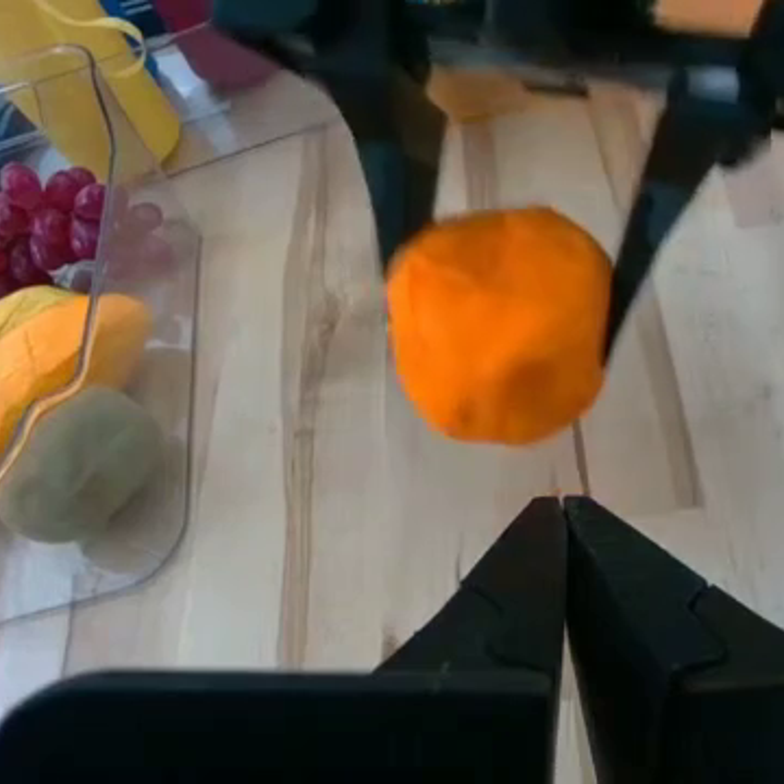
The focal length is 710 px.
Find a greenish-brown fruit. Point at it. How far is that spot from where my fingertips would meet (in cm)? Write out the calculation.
Where the fingertips would meet: pixel (563, 522), depth ≈ 11.0 cm
Greenish-brown fruit: pixel (92, 454), depth ≈ 29.3 cm
Ahead = object depth − fingertip depth = 29.3 − 11.0 = 18.3 cm
Right of the fingertips ≈ -18.0 cm
Down from the fingertips ≈ 0.4 cm
Distance = √(ahead² + right² + down²) = √(18.3² + (-18.0)² + 0.4²) = 25.7 cm
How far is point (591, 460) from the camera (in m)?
0.292
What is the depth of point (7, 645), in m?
0.304
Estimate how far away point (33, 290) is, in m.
0.363
